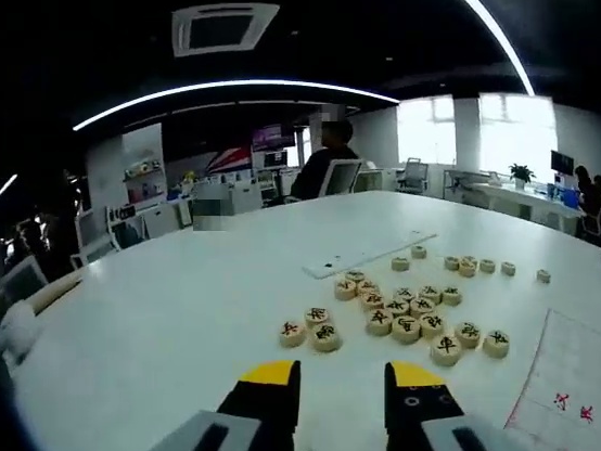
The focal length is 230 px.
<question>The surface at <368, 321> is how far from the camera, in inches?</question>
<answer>7.5in</answer>
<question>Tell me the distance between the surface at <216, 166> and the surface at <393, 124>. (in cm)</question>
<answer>449.8cm</answer>
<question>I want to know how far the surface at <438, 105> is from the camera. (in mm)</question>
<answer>3993mm</answer>
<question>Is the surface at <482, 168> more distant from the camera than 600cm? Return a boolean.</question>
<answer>false</answer>
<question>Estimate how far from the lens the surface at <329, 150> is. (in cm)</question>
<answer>164.2cm</answer>
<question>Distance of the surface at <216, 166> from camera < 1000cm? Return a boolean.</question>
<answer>true</answer>
